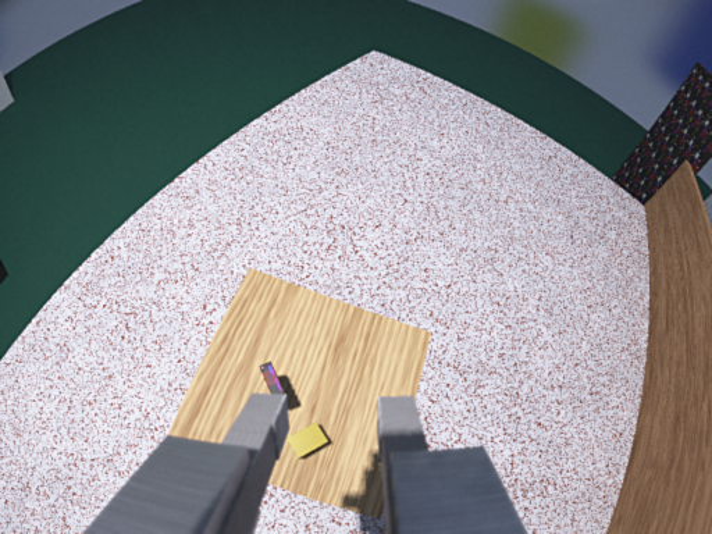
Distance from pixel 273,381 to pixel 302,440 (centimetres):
8.6
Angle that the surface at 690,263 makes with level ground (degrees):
90
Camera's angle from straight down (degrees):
32
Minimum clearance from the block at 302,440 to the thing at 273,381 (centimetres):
4.1
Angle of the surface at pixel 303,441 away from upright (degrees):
90
